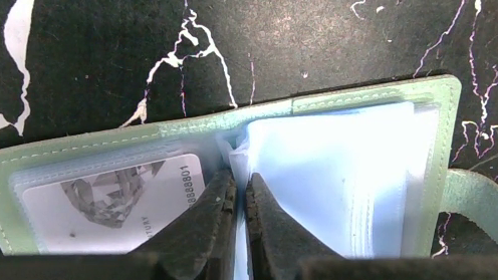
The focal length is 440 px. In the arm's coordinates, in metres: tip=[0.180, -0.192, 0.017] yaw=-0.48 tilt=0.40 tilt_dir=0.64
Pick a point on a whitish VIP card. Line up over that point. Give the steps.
Whitish VIP card: pixel (95, 214)
Spot straight below the gripper: (237, 174)
Offset right in the picture ≈ -0.047 m
Offset up in the picture ≈ -0.004 m
Picture right, in the arm's axes = (cos(yaw), sin(yaw)) = (cos(-0.48), sin(-0.48)) = (0.887, -0.462)
Picture up, in the arm's axes = (-sin(yaw), cos(yaw)) = (0.462, 0.887)
Move = offset right × picture right + offset up × picture up = -0.047 × (0.887, -0.462) + (-0.004) × (0.462, 0.887) = (-0.044, 0.018) m
Goal = tip + move = (0.180, -0.192) + (-0.044, 0.018) = (0.136, -0.174) m
Length of the move = √((-0.044)² + 0.018²) = 0.048 m
Already lined up (within 0.02 m)? 0.048 ≥ 0.02, so no
